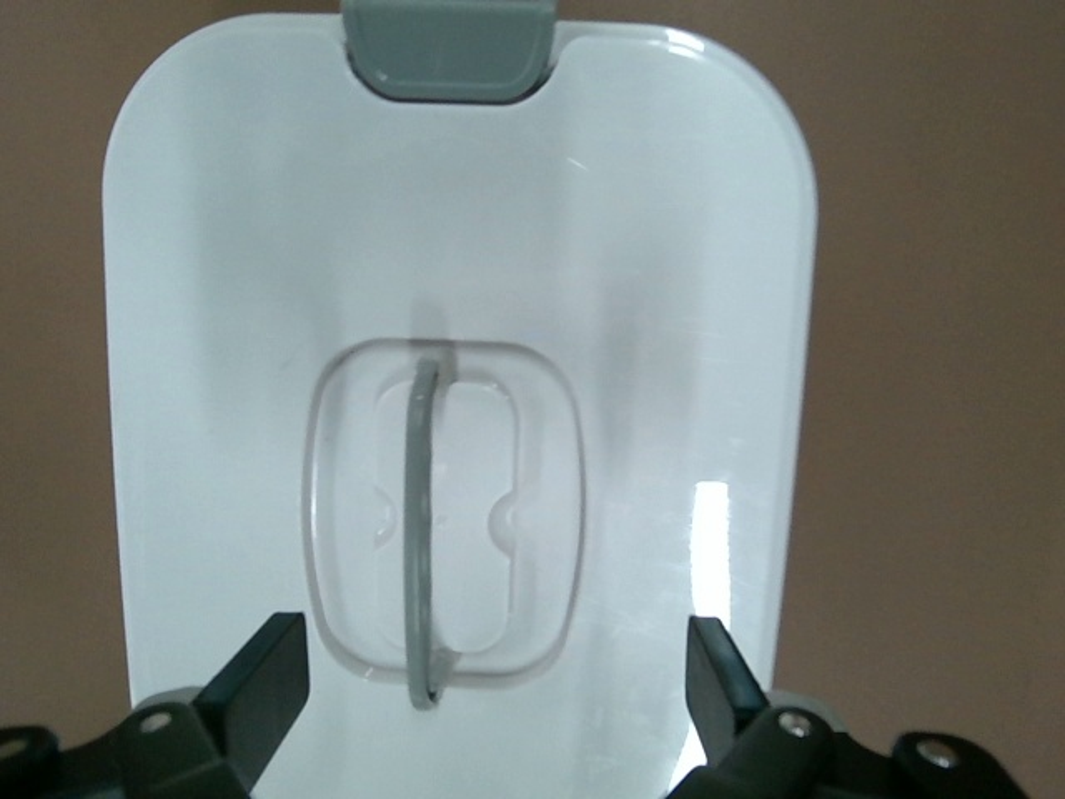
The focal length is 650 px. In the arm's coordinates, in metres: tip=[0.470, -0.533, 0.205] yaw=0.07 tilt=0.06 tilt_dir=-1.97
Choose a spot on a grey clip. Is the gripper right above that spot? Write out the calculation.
Grey clip: at (435, 50)
Spot straight below the gripper: (513, 557)
Gap right in the image: about -0.019 m
Gap up in the image: about 0.164 m
Image right, in the arm's axes = (cos(yaw), sin(yaw)) = (cos(0.07), sin(0.07)) = (0.998, 0.070)
Image up, in the arm's axes = (-sin(yaw), cos(yaw)) = (-0.070, 0.998)
Move = gap right * image right + gap up * image up = -0.019 * (0.998, 0.070) + 0.164 * (-0.070, 0.998) = (-0.030, 0.162) m
New position = tip + move = (0.470, -0.533) + (-0.030, 0.162) = (0.440, -0.371) m
Distance to move = sqrt((-0.030)^2 + 0.162^2) = 0.165 m
Lined up (within 0.02 m)? 0.165 >= 0.02, so no
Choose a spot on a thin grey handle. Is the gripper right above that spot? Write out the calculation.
Thin grey handle: at (426, 661)
Spot straight below the gripper: (513, 557)
Gap right in the image: about -0.029 m
Gap up in the image: about -0.029 m
Image right, in the arm's axes = (cos(yaw), sin(yaw)) = (cos(0.07), sin(0.07)) = (0.998, 0.070)
Image up, in the arm's axes = (-sin(yaw), cos(yaw)) = (-0.070, 0.998)
Move = gap right * image right + gap up * image up = -0.029 * (0.998, 0.070) + (-0.029) * (-0.070, 0.998) = (-0.027, -0.031) m
New position = tip + move = (0.470, -0.533) + (-0.027, -0.031) = (0.443, -0.564) m
Distance to move = sqrt((-0.027)^2 + (-0.031)^2) = 0.041 m
Lined up (within 0.02 m)? 0.041 >= 0.02, so no
